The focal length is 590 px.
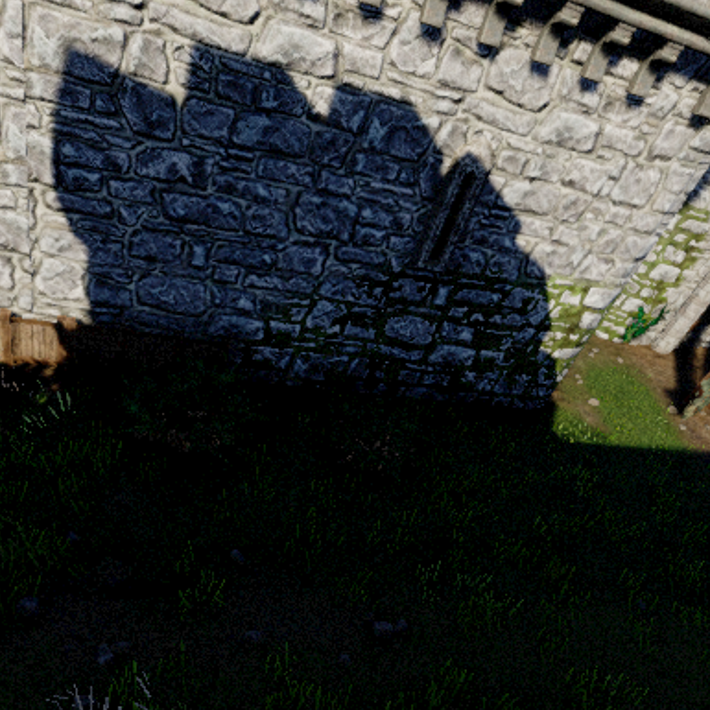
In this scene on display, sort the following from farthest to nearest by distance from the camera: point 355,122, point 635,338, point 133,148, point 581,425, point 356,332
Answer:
point 635,338 > point 581,425 > point 356,332 > point 355,122 > point 133,148

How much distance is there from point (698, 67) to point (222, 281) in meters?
9.05

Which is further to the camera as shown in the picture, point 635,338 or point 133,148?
point 635,338

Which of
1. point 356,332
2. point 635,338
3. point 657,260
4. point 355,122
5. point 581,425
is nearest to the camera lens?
point 355,122

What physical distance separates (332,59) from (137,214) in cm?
398

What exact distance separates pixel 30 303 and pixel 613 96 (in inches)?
427

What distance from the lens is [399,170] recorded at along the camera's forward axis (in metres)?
10.8

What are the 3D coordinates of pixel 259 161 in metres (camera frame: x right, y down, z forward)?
(-1.62, -3.14, 10.06)

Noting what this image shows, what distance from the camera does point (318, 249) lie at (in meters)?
11.3

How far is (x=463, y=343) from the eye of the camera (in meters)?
13.6

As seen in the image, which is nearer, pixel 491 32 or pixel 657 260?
pixel 491 32

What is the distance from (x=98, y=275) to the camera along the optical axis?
10557mm

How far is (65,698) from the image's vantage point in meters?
5.79

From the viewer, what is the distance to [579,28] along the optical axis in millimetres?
10074

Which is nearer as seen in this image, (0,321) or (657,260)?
(0,321)

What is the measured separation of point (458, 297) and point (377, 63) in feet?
16.0

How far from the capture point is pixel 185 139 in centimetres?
958

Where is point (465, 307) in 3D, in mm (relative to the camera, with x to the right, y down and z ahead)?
(2330, -962, 12956)

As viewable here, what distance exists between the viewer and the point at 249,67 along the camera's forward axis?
30.2 feet

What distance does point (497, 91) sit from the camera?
10.3m

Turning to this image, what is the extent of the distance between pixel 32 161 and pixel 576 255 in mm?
10253

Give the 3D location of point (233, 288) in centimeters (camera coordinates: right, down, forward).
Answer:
(-236, -122, 1136)

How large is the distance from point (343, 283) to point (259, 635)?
6.76m
